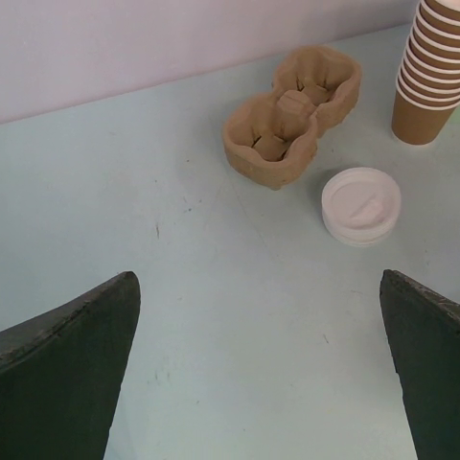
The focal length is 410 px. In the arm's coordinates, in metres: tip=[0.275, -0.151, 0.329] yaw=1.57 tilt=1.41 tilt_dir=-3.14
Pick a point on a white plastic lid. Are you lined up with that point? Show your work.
White plastic lid: pixel (361, 198)
Going straight down, the gripper lands at: (274, 404)
Gap right in the picture ≈ 0.110 m
Gap up in the picture ≈ 0.227 m
Picture right, in the arm's axes = (cos(yaw), sin(yaw)) = (cos(1.57), sin(1.57)) = (0.001, 1.000)
Picture up, in the arm's axes = (-sin(yaw), cos(yaw)) = (-1.000, 0.001)
Move = gap right × picture right + gap up × picture up = 0.110 × (0.001, 1.000) + 0.227 × (-1.000, 0.001) = (-0.227, 0.110) m
Goal = tip + move = (0.275, -0.151) + (-0.227, 0.110) = (0.048, -0.041) m
Length of the move = √((-0.227)² + 0.110²) = 0.252 m
Lined up (within 0.02 m)? 0.252 ≥ 0.02, so no
